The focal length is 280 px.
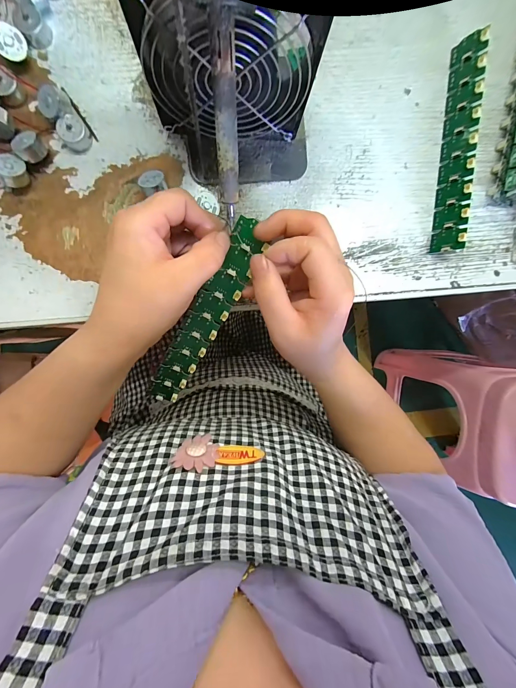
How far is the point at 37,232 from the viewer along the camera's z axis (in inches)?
10.04

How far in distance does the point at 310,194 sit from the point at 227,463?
0.254 m

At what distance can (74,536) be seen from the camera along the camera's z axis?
167 mm

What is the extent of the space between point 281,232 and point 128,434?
21.1cm

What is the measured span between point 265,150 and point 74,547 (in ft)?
1.100

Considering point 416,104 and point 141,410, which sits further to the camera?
point 141,410

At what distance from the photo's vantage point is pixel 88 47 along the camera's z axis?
249mm

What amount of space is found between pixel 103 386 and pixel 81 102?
25.4cm

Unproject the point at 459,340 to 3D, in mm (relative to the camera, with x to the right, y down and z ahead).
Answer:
(672, -10, 941)

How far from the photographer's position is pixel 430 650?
14.9 centimetres

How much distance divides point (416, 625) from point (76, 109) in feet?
1.483

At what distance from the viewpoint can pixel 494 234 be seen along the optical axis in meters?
0.287

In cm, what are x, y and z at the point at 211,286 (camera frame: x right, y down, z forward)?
(-3.8, -4.7, 23.0)

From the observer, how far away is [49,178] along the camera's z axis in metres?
0.253

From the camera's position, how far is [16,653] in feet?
0.418

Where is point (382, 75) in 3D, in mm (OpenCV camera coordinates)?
(120, -258, 271)

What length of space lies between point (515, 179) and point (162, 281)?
33.6cm

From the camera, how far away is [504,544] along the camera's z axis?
108.5 cm

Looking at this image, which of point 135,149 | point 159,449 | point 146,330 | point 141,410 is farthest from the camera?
point 141,410

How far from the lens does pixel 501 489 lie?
0.559 metres

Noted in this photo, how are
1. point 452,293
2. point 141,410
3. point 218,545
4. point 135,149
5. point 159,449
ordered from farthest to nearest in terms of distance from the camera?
point 141,410 > point 452,293 > point 135,149 > point 159,449 > point 218,545

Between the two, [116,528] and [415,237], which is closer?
[116,528]

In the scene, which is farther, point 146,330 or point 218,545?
point 146,330
